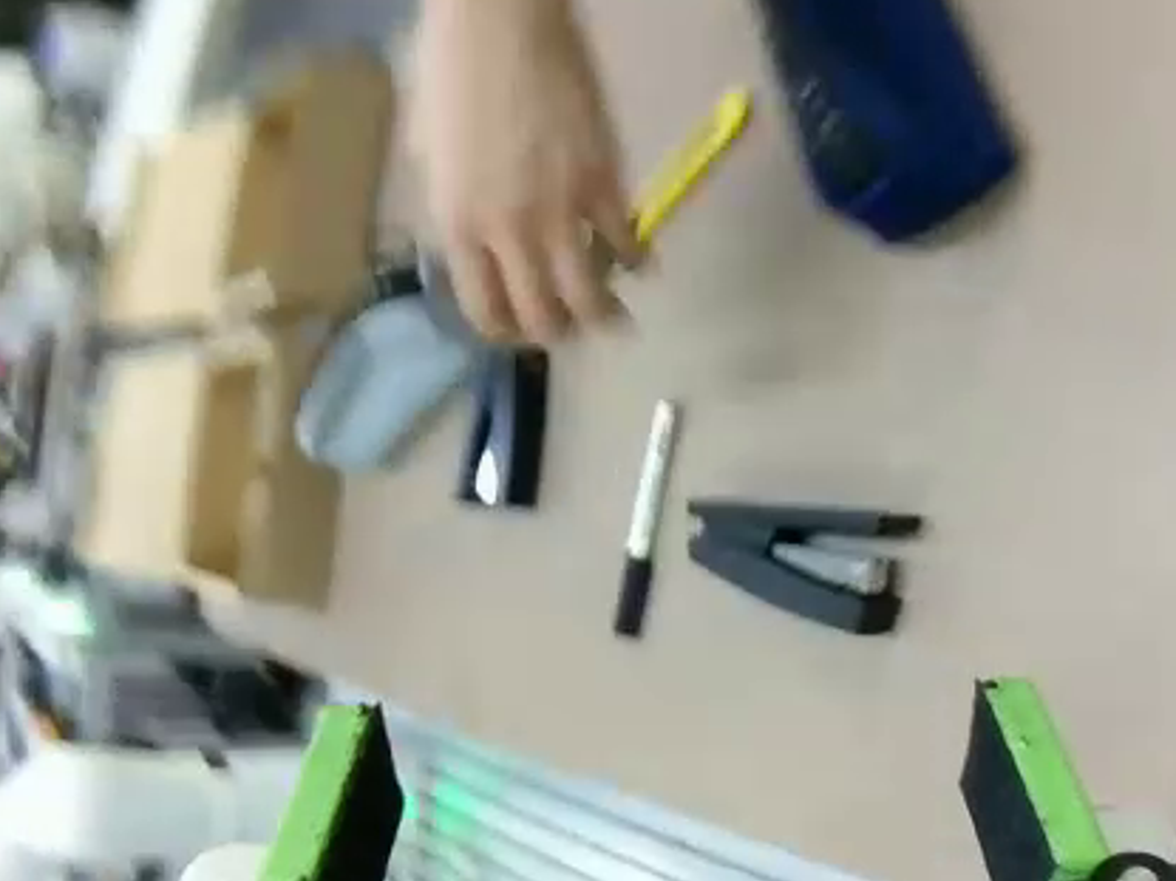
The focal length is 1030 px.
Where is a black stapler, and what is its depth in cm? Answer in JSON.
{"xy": [783, 553], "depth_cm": 48.8}
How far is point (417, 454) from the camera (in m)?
0.80
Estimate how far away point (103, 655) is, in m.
2.23
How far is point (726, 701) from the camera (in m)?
0.53
